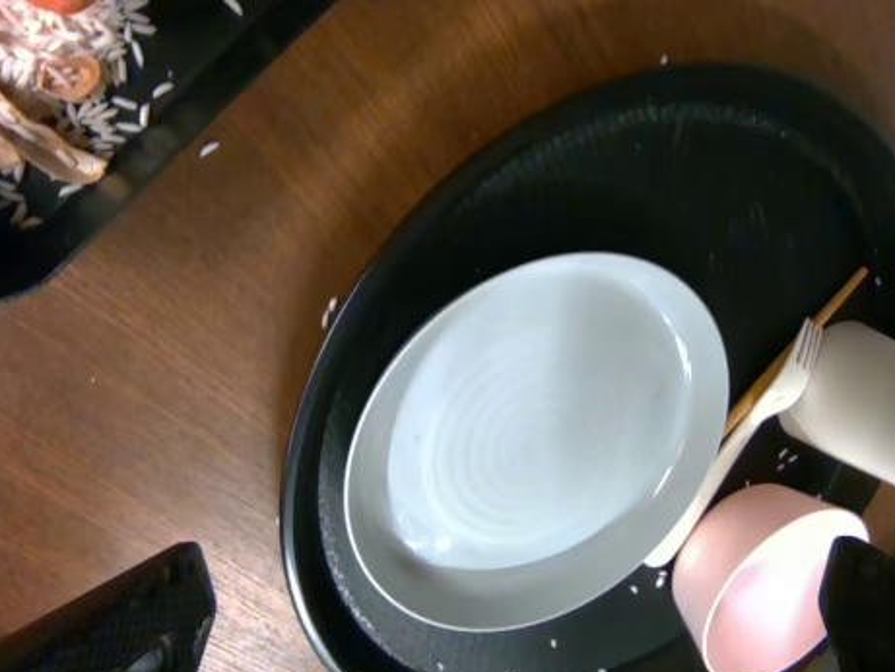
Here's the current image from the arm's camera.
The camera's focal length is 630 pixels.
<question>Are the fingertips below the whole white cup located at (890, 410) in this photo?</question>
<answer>yes</answer>
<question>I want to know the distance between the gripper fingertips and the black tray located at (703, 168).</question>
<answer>22.6 centimetres</answer>
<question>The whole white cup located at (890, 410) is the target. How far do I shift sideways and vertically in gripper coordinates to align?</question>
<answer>right 18.1 centimetres / down 9.0 centimetres</answer>
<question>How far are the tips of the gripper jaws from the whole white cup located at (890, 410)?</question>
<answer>28.1 centimetres</answer>
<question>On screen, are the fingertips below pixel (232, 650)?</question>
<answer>no</answer>
